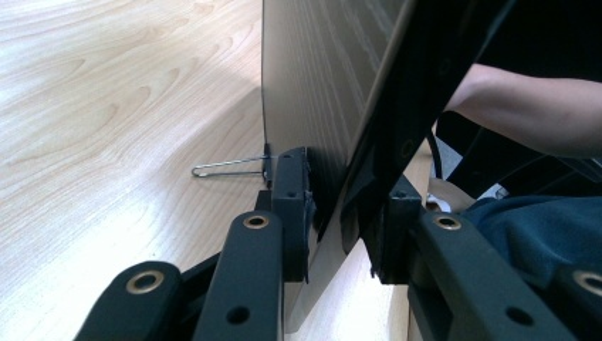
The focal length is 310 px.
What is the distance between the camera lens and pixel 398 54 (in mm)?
52

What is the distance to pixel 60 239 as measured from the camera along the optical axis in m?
0.215

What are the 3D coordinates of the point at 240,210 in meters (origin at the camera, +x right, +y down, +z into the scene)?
(-0.056, 0.038, 0.288)

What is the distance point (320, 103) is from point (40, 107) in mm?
285

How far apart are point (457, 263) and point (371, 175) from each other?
0.084 feet

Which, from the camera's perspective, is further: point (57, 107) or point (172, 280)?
point (57, 107)

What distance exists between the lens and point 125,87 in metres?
0.313

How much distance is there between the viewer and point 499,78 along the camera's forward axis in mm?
309

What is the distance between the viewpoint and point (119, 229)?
235 mm

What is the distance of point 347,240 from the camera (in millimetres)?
92

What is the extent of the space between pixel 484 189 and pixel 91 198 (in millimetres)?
617

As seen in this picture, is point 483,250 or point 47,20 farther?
point 47,20

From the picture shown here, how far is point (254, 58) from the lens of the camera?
43.4 cm

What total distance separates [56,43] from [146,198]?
0.198 meters

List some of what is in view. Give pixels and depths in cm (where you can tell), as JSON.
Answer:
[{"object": "board", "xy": [313, 85]}, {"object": "worktop", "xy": [107, 107], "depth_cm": 29.1}, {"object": "thin wire leg", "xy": [226, 168]}]

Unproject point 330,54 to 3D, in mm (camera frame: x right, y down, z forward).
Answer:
(8, -34, 89)

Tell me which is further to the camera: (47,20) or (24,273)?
(47,20)

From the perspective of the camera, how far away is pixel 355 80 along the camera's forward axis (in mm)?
69
